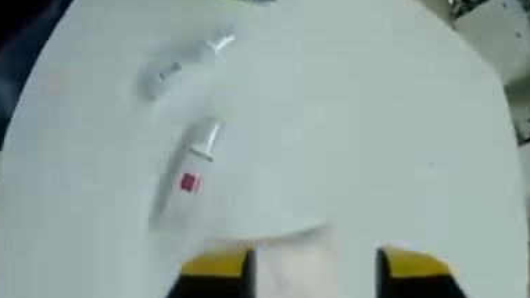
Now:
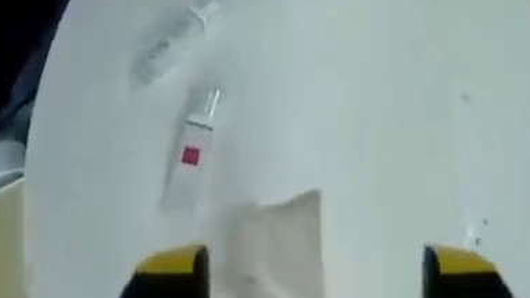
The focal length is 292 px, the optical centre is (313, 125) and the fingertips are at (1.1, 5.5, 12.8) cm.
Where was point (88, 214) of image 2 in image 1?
[69, 220]
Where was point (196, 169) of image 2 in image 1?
[191, 196]
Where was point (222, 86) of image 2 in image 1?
[222, 119]
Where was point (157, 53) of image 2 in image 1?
[168, 74]
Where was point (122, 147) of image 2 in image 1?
[116, 159]
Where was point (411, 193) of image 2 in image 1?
[377, 240]
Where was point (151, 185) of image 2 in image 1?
[143, 204]
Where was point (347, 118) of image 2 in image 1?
[330, 167]
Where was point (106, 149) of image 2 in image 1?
[98, 156]
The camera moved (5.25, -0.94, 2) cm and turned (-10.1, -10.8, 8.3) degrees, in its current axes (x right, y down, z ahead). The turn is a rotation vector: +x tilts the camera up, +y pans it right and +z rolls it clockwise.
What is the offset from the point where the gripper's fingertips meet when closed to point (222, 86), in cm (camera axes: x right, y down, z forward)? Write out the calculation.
Match in image 1: (222, 119)
Lens distortion: small
Without the rotation = (222, 119) rotated by (10.1, 10.8, -8.3) degrees = (275, 77)
Shift in x = 275 − 222 = 53 px
Pixels from centre = 275 − 313 = -38 px
Depth = (focal length × move right − pixels from centre × move ahead) ÷ shift = (292 × 5.25 − (-38) × 2) ÷ 53 = (1533 − (-76)) ÷ 53 = 1609 ÷ 53 = 30.4 cm
Right of the camera ≈ -9.9 cm
Down from the camera ≈ -4.3 cm
From the fingertips = (right, down, depth) − fingertips = (-9.9, -4.3, 30.4) − (1.1, 5.5, 12.8) = (-11.0, -9.8, 17.6) cm
If I closed now, would that point be between the fingertips? no
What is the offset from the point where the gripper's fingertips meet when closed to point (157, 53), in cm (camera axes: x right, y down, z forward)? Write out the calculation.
Match in image 1: (168, 74)
Lens distortion: too large to triangulate
Depth by eye ≈ 25.3 cm
Right of the camera ≈ -15.4 cm
Down from the camera ≈ -7.2 cm
From the fingertips = (right, down, depth) − fingertips = (-15.4, -7.2, 25.3) − (1.1, 5.5, 12.8) = (-16.5, -12.7, 12.5) cm
If I closed now, would that point be between the fingertips? no
